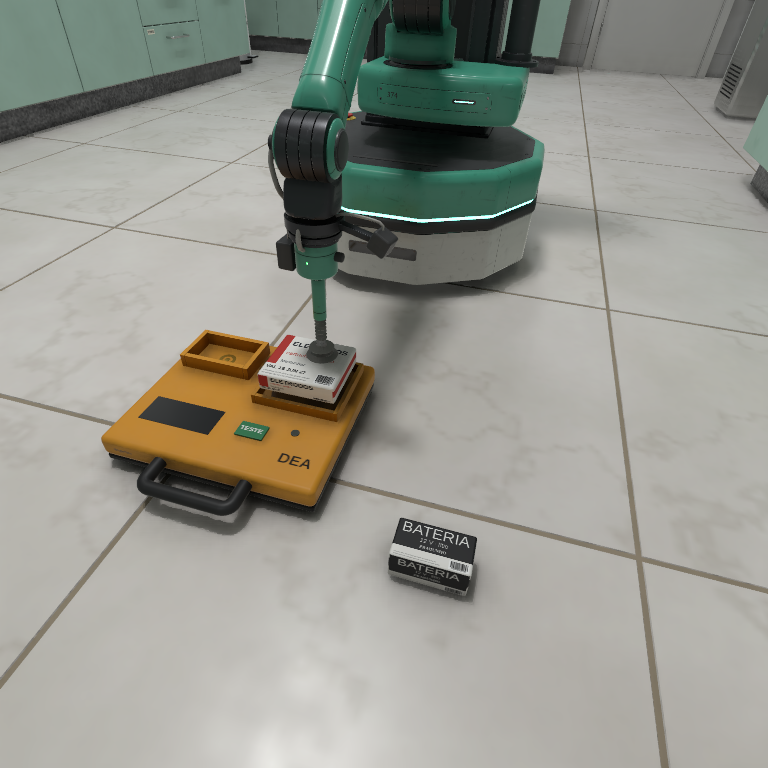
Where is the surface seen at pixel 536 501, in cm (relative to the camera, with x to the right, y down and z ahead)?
(20.0, 15.4, 64.4)

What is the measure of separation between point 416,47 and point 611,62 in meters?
3.648

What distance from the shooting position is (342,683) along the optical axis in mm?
472

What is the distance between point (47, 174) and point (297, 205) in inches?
57.31

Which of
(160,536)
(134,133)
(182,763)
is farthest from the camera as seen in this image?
(134,133)

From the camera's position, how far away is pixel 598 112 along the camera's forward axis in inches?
100.14

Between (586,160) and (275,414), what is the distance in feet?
5.711

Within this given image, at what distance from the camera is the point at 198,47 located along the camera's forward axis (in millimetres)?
2568

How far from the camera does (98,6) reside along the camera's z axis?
196.4cm

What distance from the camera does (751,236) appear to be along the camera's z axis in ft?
4.435

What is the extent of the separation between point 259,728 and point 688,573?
49.3 cm

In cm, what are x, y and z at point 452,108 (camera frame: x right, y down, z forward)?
(12.4, -50.1, 89.4)

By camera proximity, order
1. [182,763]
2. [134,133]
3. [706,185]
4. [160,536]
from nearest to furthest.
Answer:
[182,763] < [160,536] < [706,185] < [134,133]

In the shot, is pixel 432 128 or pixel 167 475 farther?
pixel 432 128

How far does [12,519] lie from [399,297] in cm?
73.7

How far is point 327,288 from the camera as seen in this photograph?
41.41 inches

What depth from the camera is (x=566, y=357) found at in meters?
0.891

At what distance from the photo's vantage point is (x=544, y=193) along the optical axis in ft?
5.125

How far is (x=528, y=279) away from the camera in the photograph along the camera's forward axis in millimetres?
1115

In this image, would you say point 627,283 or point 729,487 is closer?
point 729,487

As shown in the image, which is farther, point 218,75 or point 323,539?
point 218,75

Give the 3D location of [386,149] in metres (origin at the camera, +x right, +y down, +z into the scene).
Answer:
(0.005, -0.470, 0.986)

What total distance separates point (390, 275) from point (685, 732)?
0.817m
